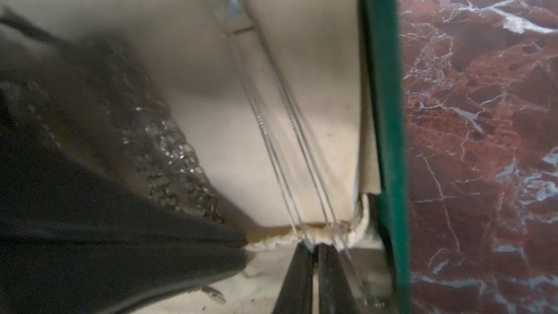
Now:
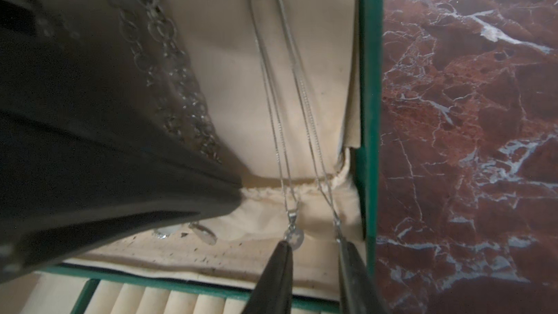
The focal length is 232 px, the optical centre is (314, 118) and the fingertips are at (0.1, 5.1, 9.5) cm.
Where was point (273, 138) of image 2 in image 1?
[277, 187]
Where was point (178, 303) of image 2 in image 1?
out of view
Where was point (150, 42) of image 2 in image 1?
[120, 97]
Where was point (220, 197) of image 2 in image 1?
[221, 265]
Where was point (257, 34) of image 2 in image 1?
[241, 74]
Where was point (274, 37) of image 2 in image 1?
[262, 76]
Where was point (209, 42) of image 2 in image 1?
[190, 92]
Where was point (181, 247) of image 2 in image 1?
[189, 306]
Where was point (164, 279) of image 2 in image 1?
out of view
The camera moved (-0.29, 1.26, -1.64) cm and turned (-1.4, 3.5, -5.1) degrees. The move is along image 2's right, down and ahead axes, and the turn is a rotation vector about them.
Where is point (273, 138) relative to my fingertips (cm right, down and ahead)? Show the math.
In image 1: (277, 187)
Lens distortion: small
With the camera's turn undone = (277, 187) rotated by (1.4, -3.5, 5.1) degrees = (257, 177)
Parallax in y = 177 - 138 = 39 px
Pixels from centre = 177 - 118 = 59 px
Depth = (focal length * move down - pixels from centre * move ahead) / parallax = (232 * 1.26 - 59 * (-1.64)) / 39 = (292.32 - (-96.76)) / 39 = 389.08 / 39 = 10.0 cm
Right of the camera = (x - centre x) * depth / focal length = (273 - 314) * 10.0 / 232 = -1.8 cm
Down from the camera = (y - centre y) * depth / focal length = (138 - 118) * 10.0 / 232 = 0.9 cm
From the fingertips = (right, down, depth) - fingertips = (-1.8, 0.9, 10.0) - (0.1, 5.1, 9.5) = (-1.9, -4.2, 0.5) cm
Would the fingertips close on that exact spot? no
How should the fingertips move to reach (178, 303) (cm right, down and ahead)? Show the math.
In image 1: out of view, so can't triangulate
Estimated depth ~ 11.8 cm
Right of the camera ~ -6.9 cm
Down from the camera ~ 8.8 cm
From the fingertips = (right, down, depth) - fingertips = (-6.9, 8.8, 11.8) - (0.1, 5.1, 9.5) = (-7.0, 3.7, 2.3) cm
Would the fingertips close on that exact spot? no
